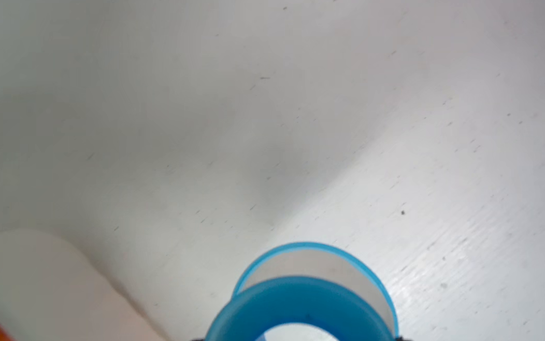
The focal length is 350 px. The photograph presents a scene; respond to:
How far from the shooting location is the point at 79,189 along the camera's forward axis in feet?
0.682

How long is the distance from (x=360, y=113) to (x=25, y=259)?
0.172 m

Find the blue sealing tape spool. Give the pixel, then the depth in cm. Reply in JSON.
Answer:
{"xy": [305, 303], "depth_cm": 8.3}

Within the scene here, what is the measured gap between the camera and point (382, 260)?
0.180 meters

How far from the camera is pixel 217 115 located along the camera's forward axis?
0.186 meters

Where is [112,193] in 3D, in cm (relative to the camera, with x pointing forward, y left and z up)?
(20.4, 8.6, -1.1)

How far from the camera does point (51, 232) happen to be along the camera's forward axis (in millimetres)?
215

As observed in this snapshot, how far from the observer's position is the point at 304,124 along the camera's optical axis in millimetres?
178

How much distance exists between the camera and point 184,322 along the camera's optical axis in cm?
20.6

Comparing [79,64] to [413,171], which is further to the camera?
[79,64]

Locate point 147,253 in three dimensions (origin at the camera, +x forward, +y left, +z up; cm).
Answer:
(20.5, 6.7, -4.3)

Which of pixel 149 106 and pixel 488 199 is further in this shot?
pixel 149 106

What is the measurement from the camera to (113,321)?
0.181 meters

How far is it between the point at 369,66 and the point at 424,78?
0.028m

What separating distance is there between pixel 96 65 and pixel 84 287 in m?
0.106

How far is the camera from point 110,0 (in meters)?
0.190

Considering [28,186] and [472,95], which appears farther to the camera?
[28,186]

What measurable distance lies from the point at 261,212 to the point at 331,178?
0.135 feet
